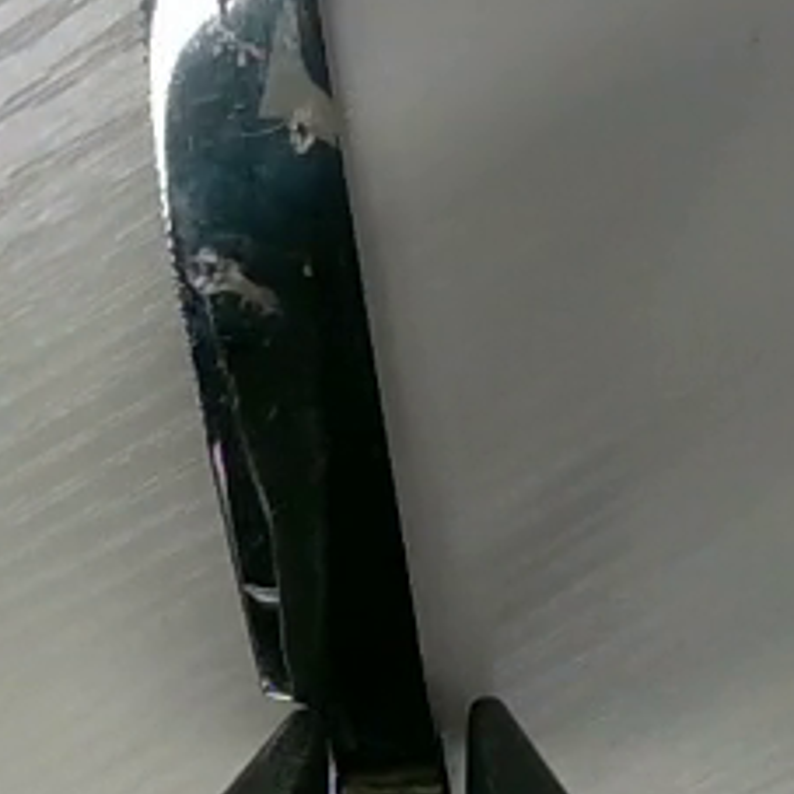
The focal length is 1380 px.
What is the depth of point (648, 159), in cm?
12.7
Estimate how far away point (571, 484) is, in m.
0.140
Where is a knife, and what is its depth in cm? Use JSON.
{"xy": [246, 120], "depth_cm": 12.3}
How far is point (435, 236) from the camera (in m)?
0.130
